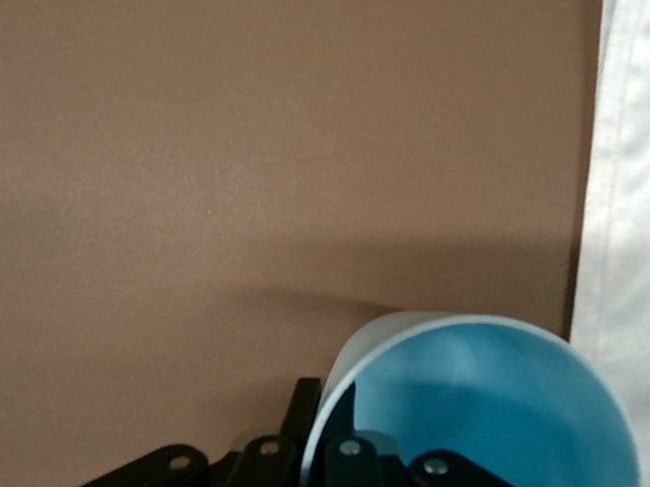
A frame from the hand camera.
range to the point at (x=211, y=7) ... 20.0 cm
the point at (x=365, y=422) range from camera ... 19.1 cm
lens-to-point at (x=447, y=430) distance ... 18.7 cm
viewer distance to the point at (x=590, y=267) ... 19.2 cm
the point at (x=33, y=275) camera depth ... 20.4 cm
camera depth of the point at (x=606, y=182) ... 19.2 cm
